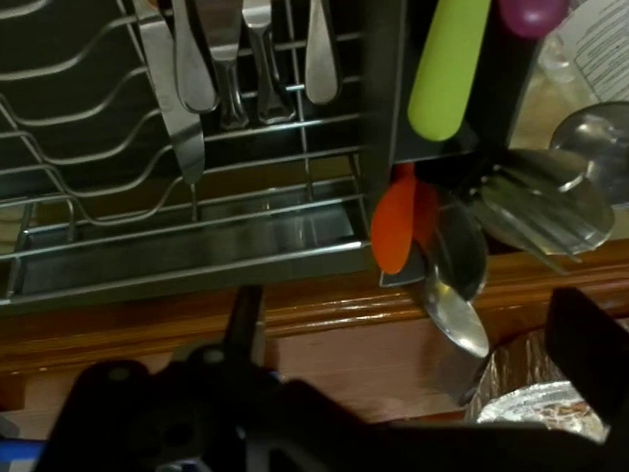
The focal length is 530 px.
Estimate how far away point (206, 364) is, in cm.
11.1
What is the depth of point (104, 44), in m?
0.280
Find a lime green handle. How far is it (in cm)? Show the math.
Position in the image: (439, 98)
Endpoints: (422, 54), (475, 68)
Size in pixels = sqrt((475 - 422)**2 + (68 - 54)**2) = 55 px
True size ~ 2.0 cm
Distance from the camera = focal length * true size / size in pixels = 530 * 2.0 / 55 = 19.3 cm
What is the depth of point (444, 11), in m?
0.177
